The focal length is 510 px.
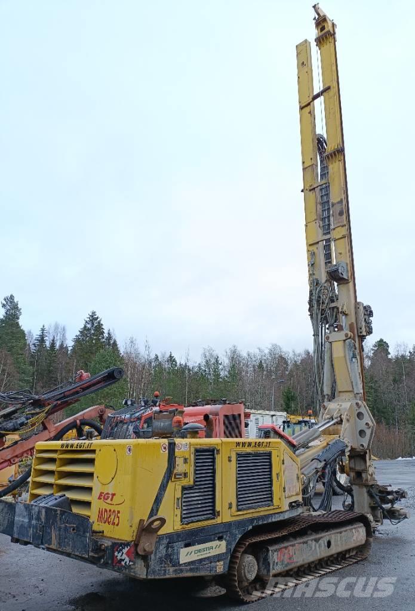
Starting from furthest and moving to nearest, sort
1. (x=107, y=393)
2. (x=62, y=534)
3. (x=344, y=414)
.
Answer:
(x=107, y=393) → (x=344, y=414) → (x=62, y=534)

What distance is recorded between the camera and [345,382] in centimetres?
877

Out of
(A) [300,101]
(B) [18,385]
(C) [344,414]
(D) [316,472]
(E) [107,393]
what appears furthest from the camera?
(B) [18,385]

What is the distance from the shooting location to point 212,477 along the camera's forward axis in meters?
5.10

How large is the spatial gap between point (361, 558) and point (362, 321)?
12.3 feet

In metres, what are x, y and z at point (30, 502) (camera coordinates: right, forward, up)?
(-1.79, 5.22, -2.00)

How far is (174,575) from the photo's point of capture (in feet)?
15.1

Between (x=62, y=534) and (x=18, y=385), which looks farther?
(x=18, y=385)

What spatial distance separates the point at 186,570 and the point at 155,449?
1180 millimetres

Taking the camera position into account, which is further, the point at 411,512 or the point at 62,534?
the point at 411,512

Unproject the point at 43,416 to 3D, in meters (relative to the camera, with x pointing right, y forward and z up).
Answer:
(-2.97, 9.33, -2.02)

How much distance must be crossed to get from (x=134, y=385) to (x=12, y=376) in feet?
34.6

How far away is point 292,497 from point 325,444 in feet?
5.40

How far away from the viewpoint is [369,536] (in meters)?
7.46

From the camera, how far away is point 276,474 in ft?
19.5

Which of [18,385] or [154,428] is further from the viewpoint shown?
[18,385]

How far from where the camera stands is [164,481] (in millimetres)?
4621

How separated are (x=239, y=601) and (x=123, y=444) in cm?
219

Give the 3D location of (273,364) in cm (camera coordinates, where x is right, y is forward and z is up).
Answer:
(864, 6712, -775)

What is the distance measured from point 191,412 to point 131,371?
4101 cm

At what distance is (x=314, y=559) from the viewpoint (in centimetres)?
620

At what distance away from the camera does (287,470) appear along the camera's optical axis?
6.19 metres

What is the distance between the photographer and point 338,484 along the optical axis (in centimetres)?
850
